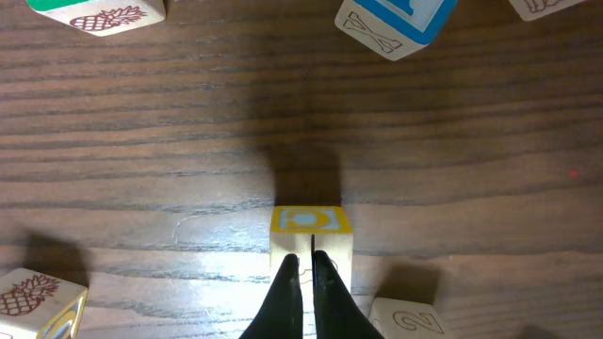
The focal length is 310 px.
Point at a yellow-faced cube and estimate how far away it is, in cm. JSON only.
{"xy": [300, 221], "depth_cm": 11.5}
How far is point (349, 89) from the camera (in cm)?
12.6
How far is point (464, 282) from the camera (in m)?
0.143
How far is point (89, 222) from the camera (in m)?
0.132
